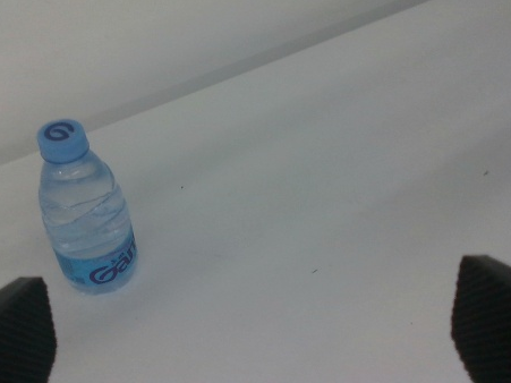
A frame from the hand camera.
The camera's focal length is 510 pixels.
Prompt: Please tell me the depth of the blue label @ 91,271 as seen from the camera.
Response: 0.43m

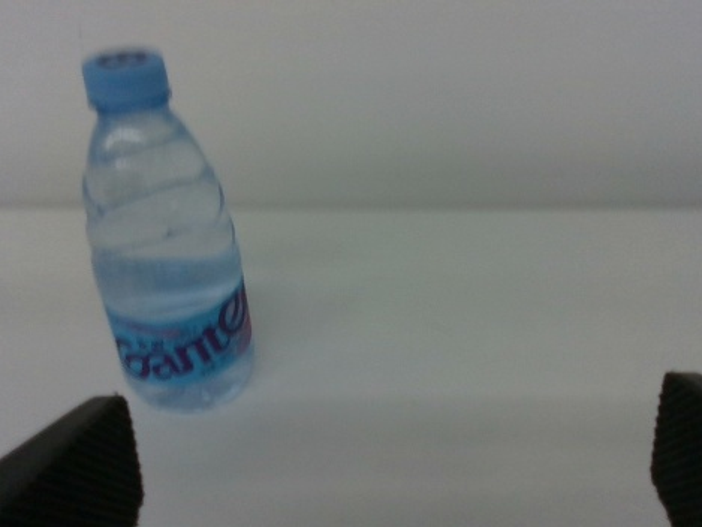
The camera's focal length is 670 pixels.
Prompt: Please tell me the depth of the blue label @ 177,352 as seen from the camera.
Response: 0.33m

